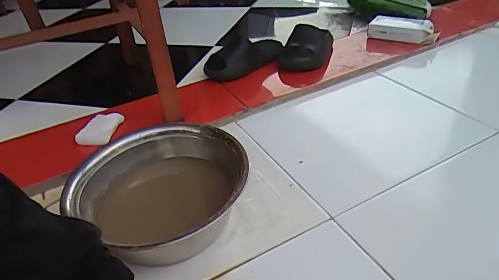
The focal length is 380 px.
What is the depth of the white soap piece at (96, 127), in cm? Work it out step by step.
Edges: (84, 145), (118, 112)
Physical size ≈ 10.1 cm
Size in the image = √((118 - 84)² + (145 - 112)²) = 47 px
Depth = focal length × physical size / size in the image = 380 × 10.1 / 47 = 81.7 cm
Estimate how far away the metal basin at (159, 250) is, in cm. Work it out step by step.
Edges: (61, 192), (242, 191)
Physical size ≈ 28.9 cm
Size in the image = √((242 - 61)² + (192 - 191)²) = 181 px
Depth = focal length × physical size / size in the image = 380 × 28.9 / 181 = 60.7 cm
